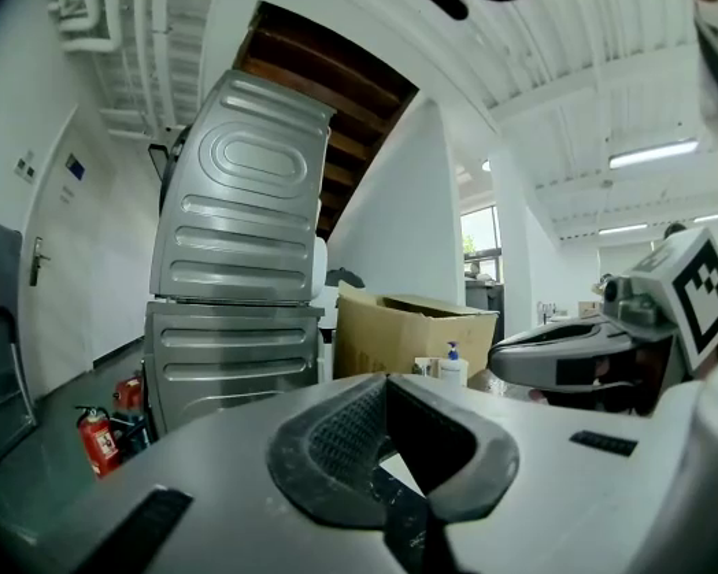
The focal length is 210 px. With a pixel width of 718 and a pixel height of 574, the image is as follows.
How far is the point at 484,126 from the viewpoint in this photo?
1.25m

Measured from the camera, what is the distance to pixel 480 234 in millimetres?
6138

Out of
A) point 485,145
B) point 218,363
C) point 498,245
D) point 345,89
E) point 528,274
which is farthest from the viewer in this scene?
point 498,245

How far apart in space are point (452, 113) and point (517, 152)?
1135 millimetres

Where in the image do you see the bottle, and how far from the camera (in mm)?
[452,366], 555 mm

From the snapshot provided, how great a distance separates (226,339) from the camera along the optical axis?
0.52 m

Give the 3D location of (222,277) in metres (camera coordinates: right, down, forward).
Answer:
(-0.374, -0.023, 0.521)

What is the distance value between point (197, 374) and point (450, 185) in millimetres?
1450

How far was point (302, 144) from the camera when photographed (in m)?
0.65

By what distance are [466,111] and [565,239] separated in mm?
5592

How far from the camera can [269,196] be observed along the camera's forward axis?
1.942 ft

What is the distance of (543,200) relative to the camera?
2312 mm

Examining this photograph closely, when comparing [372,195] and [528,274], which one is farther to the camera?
[372,195]

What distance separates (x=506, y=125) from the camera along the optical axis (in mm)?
1242

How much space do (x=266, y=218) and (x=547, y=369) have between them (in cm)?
68.9

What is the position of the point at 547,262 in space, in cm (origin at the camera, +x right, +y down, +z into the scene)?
(522.9, -64.0, 439.8)

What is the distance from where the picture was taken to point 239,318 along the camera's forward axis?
546 millimetres

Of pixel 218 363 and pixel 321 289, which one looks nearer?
pixel 218 363
